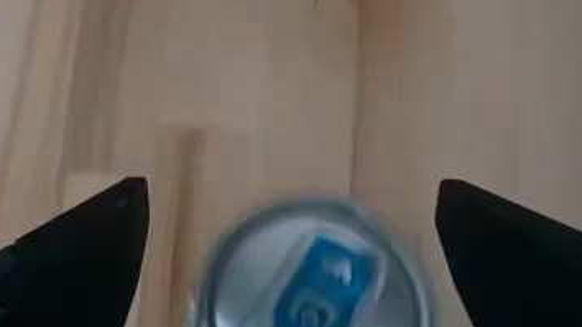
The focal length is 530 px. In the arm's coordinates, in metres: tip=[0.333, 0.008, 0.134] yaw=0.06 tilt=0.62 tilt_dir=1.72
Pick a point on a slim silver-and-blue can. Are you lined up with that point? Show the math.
Slim silver-and-blue can: pixel (314, 304)
Where the gripper would land if lowered straight down: (298, 208)
Offset right in the image ≈ 0.003 m
Offset up in the image ≈ -0.020 m
Image right, in the arm's axes = (cos(yaw), sin(yaw)) = (cos(0.06), sin(0.06)) = (0.998, 0.060)
Image up, in the arm's axes = (-sin(yaw), cos(yaw)) = (-0.060, 0.998)
Move = offset right × image right + offset up × image up = 0.003 × (0.998, 0.060) + (-0.020) × (-0.060, 0.998) = (0.004, -0.020) m
New position = tip + move = (0.333, 0.008) + (0.004, -0.020) = (0.337, -0.012) m
Distance to move = √(0.004² + (-0.020)²) = 0.02040 m
Lined up (within 0.02 m)? 0.02040 ≥ 0.02, so no
